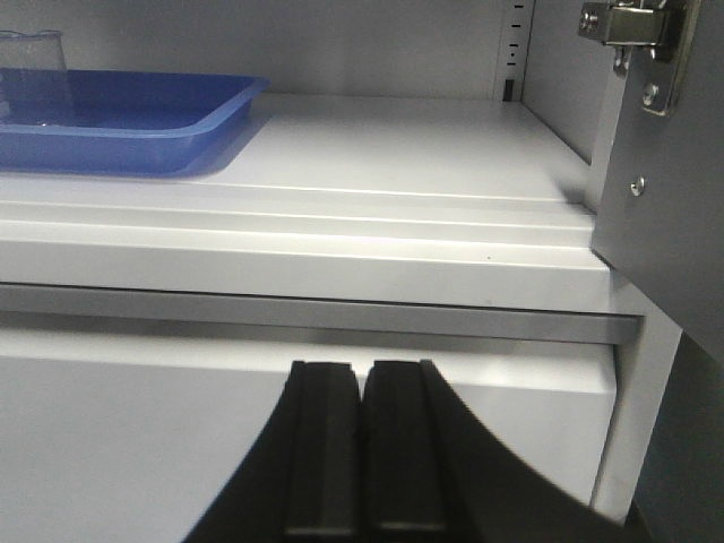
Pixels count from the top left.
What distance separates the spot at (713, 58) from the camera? Its depth is about 18.0cm.
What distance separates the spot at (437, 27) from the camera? Its depth is about 62.4cm.
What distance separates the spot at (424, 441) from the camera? Its depth is about 8.7cm.
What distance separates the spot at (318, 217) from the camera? Its depth is about 28.7cm.
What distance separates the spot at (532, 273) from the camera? Its depth is about 24.2cm.
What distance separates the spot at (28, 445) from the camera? Its depth is about 29.3cm.
